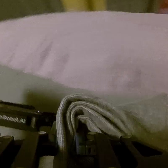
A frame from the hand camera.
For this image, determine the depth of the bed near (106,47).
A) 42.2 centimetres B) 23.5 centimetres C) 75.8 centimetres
A)
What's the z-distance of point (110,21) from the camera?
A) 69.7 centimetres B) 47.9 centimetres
B)
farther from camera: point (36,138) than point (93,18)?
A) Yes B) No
B)
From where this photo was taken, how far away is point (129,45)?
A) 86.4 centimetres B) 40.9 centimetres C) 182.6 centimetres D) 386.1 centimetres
B)
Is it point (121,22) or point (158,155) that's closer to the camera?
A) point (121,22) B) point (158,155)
B)
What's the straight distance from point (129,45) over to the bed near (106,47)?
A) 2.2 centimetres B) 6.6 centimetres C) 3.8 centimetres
B)
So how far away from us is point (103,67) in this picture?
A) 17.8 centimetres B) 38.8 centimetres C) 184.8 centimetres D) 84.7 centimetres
B)
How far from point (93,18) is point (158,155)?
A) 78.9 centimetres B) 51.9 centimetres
B)
